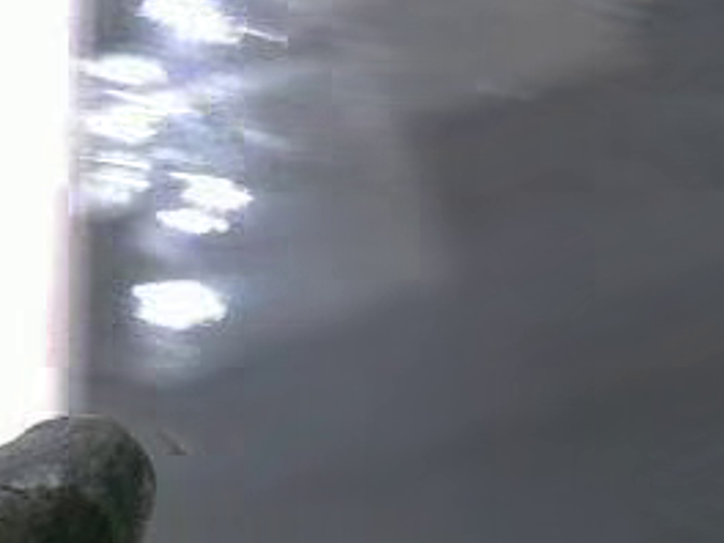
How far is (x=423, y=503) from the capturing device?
17.0 cm

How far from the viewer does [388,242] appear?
20.6cm

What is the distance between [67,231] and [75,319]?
2.7cm

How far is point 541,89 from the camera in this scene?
8.63 inches

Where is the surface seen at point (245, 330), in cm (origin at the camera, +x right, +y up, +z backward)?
(-2.1, -1.1, -20.3)

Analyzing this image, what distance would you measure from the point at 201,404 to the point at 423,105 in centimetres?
7.5

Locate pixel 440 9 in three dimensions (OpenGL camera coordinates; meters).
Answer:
(0.017, 0.056, -0.245)

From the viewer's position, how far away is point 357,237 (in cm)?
21.0

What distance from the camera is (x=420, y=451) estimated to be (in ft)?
0.57

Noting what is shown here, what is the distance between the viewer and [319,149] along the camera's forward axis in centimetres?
22.8

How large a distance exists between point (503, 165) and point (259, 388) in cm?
6.1

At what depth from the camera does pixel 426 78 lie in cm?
23.1

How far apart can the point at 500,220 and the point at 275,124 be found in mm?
60

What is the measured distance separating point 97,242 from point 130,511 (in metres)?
0.15

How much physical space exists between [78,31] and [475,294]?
14.7 centimetres

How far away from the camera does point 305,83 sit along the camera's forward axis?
243 mm

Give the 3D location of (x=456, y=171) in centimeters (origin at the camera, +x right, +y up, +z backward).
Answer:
(1.8, 1.9, -21.2)

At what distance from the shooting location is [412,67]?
23.6 cm
